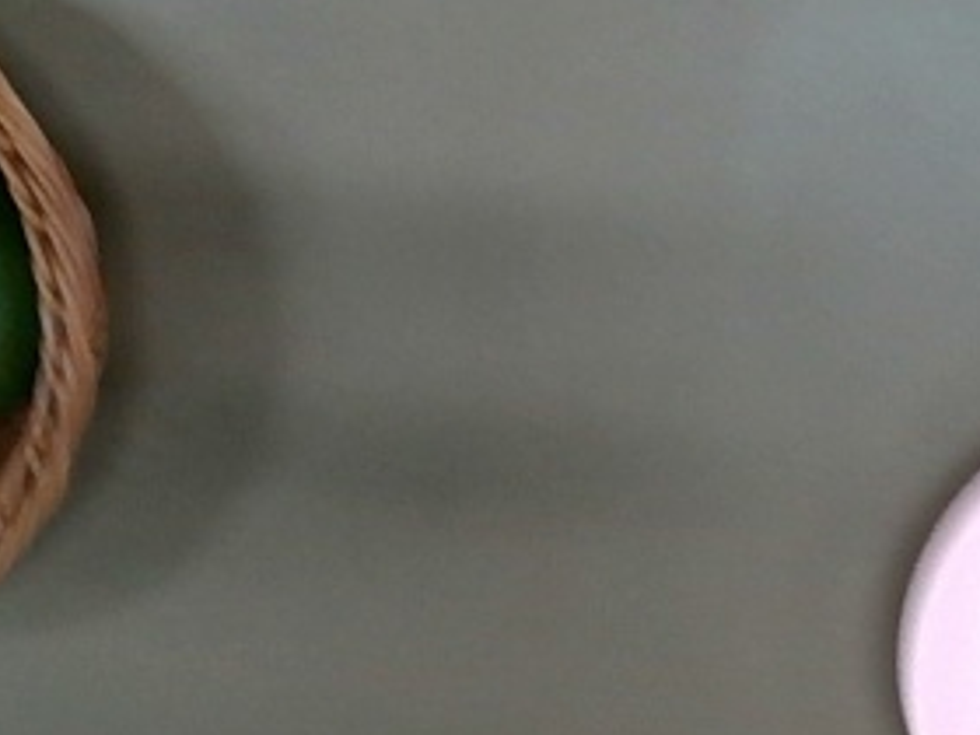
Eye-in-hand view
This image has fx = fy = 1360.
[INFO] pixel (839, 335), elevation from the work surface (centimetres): 0
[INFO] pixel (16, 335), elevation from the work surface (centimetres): 6
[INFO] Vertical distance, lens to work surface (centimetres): 48
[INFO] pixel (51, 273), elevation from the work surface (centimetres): 7
